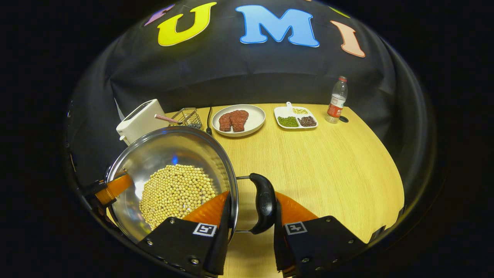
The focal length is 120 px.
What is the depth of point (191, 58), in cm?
40.4
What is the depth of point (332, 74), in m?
0.414
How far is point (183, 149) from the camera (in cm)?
21.3
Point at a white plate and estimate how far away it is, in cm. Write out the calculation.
Pixel: (254, 122)
Opposite edges: (211, 125), (265, 116)
Span in the image = √((265 - 211)² + (125 - 116)²) = 55 px
Real span ≈ 21.0 cm
Depth = focal length · real span / span in the image = 120 · 21.0 / 55 = 45.8 cm
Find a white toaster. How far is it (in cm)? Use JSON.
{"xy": [148, 122], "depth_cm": 36.0}
